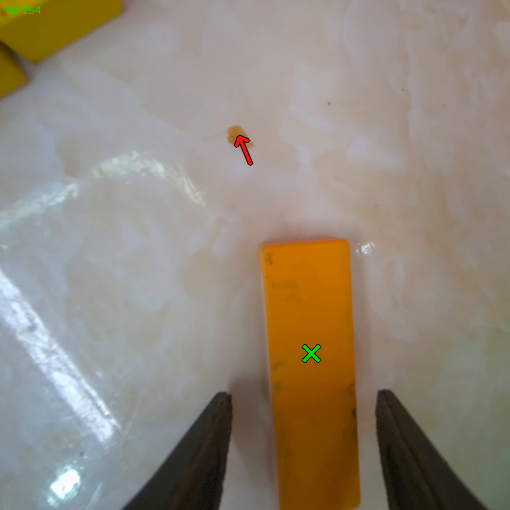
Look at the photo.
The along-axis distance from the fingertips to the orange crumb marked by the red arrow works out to 3.9 centimetres.
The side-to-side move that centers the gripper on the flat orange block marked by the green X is 0.4 centimetres right.
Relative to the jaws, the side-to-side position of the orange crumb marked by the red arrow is 2.0 centimetres left.
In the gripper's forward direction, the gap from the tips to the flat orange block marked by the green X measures 0.6 centimetres.
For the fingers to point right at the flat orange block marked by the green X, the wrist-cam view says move up.
